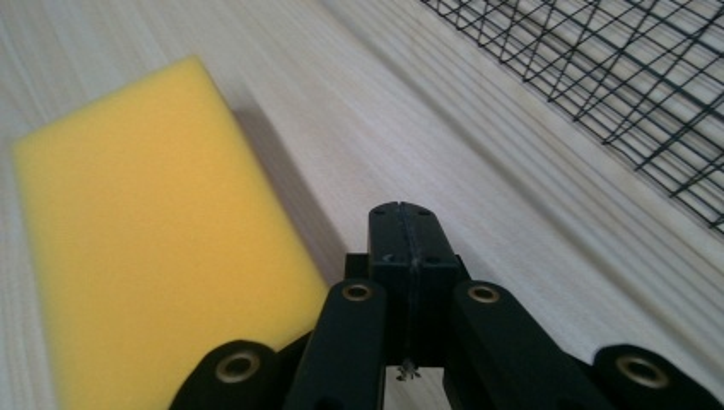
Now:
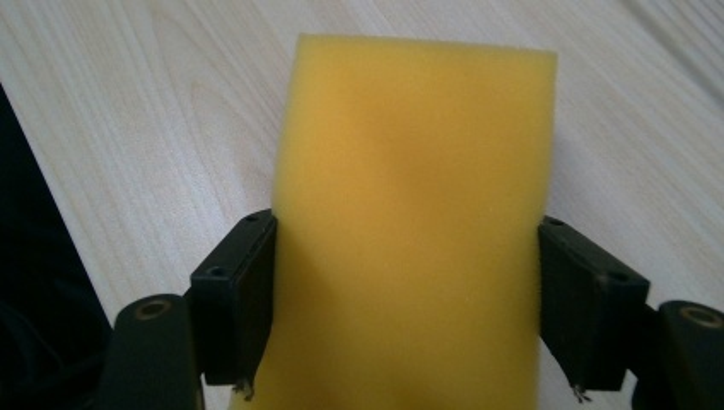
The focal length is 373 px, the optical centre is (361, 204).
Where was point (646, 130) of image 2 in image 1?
[380, 143]
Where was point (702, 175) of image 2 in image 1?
[426, 177]
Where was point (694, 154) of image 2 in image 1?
[420, 160]
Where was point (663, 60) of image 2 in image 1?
[398, 87]
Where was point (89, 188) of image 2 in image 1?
out of view
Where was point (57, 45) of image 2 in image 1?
out of view
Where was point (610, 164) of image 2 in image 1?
[346, 174]
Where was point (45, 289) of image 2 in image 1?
out of view
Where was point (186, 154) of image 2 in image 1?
out of view
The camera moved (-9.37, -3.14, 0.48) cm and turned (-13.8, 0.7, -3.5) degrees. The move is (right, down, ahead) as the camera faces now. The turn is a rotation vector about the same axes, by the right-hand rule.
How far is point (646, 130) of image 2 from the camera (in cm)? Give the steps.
Same point in image 1: (380, 143)
Lens distortion: small
With the camera's turn undone = (380, 143) rotated by (13.8, -0.7, 3.5) degrees = (383, 46)
Parallax in x = 383 - 646 = -263 px
Pixels from centre = 383 - 361 = 22 px
Depth = (focal length · move right - pixels from centre · move ahead) / parallax = (373 · (-9.37) - 22 · 0.48) / (-263) = (-3495.01 - 10.56) / (-263) = -3505.57 / (-263) = 13.3 cm
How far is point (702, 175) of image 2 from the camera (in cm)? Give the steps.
Same point in image 1: (426, 177)
Lens distortion: small
With the camera's turn undone = (426, 177) rotated by (13.8, -0.7, 3.5) degrees = (429, 88)
Parallax in x = 429 - 702 = -273 px
Pixels from centre = 429 - 361 = 68 px
Depth = (focal length · move right - pixels from centre · move ahead) / parallax = (373 · (-9.37) - 68 · 0.48) / (-273) = (-3495.01 - 32.64) / (-273) = -3527.65 / (-273) = 12.9 cm
